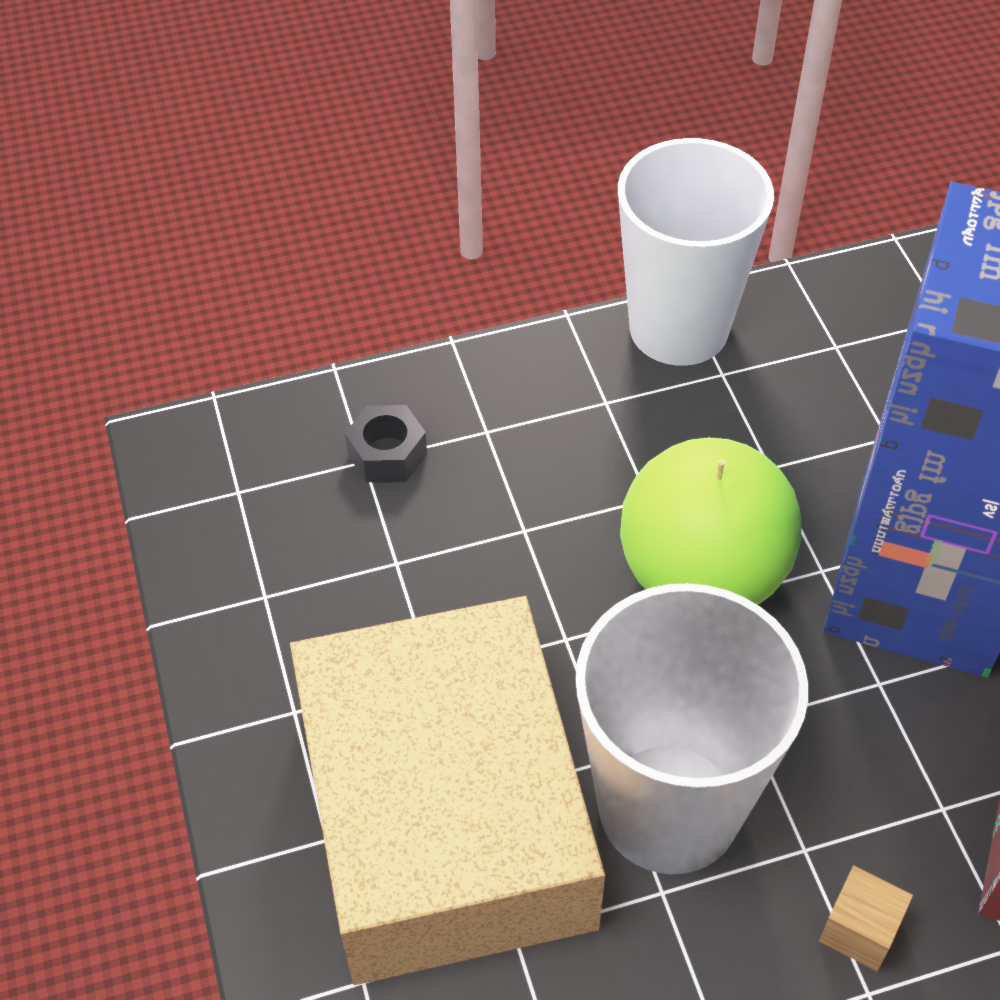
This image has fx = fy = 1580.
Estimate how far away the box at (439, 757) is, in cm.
59.7
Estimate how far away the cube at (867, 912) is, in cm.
59.7
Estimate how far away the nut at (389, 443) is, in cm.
72.0
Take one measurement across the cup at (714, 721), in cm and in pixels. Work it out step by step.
Actual span ≈ 7.6 cm
Endpoints: (587, 745), (806, 705)
Span in pixels = √((806 - 587)² + (745 - 705)²) = 223 px
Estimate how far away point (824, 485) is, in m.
0.73
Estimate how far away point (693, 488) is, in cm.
64.0
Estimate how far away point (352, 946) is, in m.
0.56
